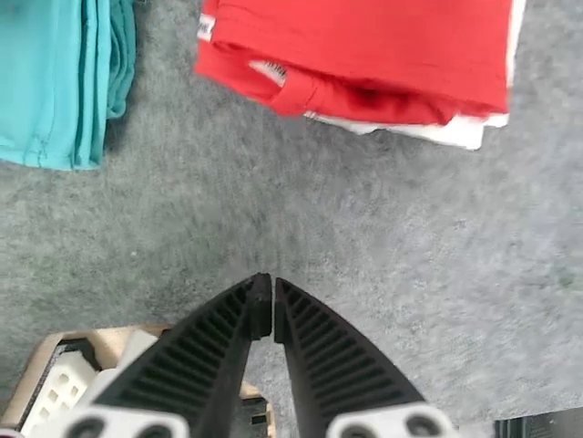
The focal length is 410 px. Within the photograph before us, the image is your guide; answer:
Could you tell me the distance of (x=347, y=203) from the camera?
0.244 metres

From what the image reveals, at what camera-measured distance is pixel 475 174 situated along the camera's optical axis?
25.5 centimetres

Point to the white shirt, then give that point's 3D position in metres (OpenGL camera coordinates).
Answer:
[455,132], at (0.096, 0.048, -0.238)

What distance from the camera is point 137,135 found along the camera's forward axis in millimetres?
219

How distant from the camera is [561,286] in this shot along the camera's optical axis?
276mm

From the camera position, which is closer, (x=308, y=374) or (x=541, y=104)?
(x=308, y=374)

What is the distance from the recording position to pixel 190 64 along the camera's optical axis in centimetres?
21.8

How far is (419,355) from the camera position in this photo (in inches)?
10.56

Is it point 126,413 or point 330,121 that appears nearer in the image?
point 126,413

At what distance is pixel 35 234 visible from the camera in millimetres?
219

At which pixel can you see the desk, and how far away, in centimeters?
(383,274), 25.5 centimeters

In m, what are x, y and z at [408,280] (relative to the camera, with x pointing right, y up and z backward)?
(0.075, -0.040, -0.259)

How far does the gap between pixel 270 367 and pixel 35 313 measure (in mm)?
135

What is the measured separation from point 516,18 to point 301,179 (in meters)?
0.133

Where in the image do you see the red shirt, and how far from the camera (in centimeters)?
(364, 56), 18.5 centimeters

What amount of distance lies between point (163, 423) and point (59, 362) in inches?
7.17

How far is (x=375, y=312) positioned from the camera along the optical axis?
0.849 ft

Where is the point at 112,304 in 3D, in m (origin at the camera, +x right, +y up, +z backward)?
(-0.098, -0.049, -0.230)

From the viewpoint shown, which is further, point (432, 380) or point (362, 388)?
point (432, 380)

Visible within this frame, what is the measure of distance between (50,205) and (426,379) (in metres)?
0.248
